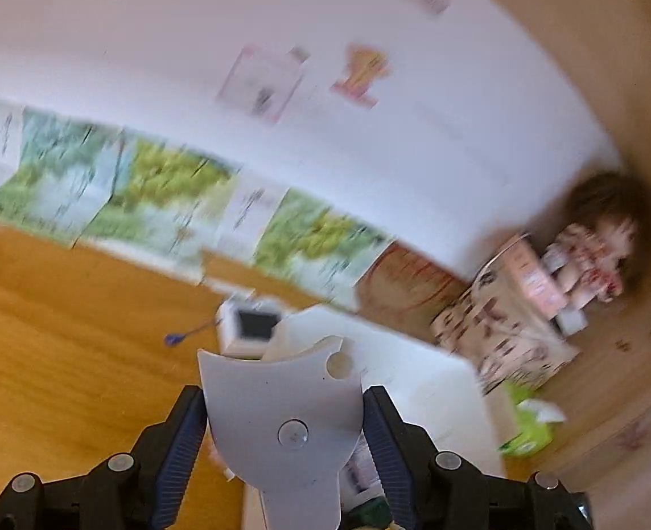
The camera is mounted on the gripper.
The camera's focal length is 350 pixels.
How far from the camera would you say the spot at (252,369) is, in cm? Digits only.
10.8

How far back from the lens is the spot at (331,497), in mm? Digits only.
107

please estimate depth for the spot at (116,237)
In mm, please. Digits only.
353

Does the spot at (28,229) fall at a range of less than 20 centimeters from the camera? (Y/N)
N

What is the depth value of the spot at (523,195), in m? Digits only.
0.450

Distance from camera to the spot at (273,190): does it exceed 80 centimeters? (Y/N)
N

